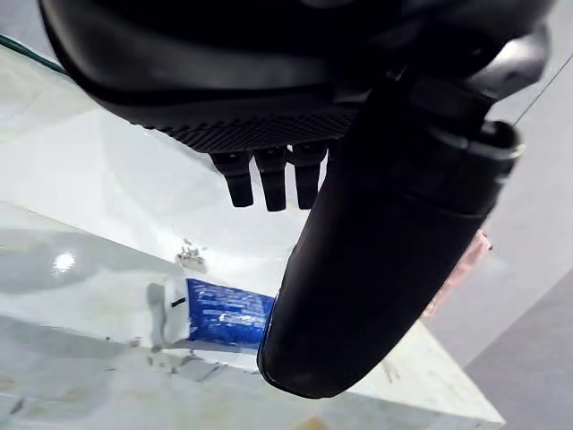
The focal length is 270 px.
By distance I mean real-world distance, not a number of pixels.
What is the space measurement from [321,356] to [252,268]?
18.53 inches

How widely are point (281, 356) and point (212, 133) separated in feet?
0.20

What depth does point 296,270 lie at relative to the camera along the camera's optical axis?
0.206 ft

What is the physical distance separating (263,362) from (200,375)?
129mm

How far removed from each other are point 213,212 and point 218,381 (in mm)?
383

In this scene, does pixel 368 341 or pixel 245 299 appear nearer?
pixel 368 341

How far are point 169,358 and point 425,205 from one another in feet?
0.58

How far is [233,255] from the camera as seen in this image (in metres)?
0.53

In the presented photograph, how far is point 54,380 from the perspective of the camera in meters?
0.15

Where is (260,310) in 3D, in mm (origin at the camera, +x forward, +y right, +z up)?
(208, -31, -64)

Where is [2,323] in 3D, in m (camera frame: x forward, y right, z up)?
(0.130, -0.145, -0.047)

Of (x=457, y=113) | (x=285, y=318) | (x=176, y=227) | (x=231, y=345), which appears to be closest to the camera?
(x=457, y=113)

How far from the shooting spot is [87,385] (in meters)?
0.16

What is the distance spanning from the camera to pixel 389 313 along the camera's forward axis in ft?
0.20

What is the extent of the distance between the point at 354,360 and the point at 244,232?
0.51 metres

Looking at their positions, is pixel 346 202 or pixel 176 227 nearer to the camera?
pixel 346 202

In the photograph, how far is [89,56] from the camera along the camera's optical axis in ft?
0.15

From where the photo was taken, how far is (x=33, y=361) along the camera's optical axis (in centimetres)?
14.5

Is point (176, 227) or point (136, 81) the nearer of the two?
point (136, 81)

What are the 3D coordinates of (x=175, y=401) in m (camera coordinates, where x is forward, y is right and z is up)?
(0.187, -0.086, -0.120)

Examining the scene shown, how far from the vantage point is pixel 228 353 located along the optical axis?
181mm

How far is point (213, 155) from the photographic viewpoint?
9.9 cm

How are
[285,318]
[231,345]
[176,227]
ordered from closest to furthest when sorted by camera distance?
[285,318] < [231,345] < [176,227]
